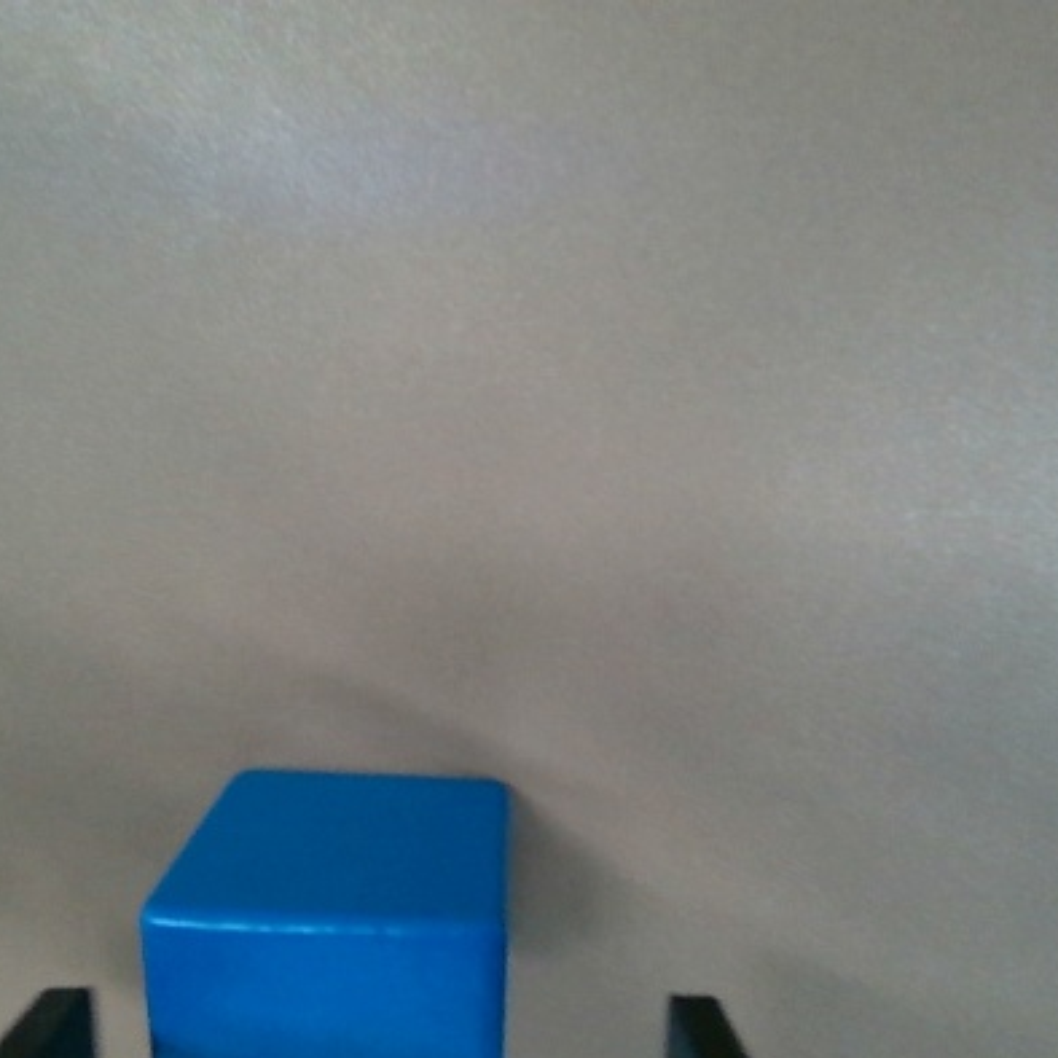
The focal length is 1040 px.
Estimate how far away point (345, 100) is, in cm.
15.2
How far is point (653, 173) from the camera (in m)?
0.152
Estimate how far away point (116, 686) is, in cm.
17.8
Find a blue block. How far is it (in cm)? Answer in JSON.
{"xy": [326, 925], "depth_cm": 13.7}
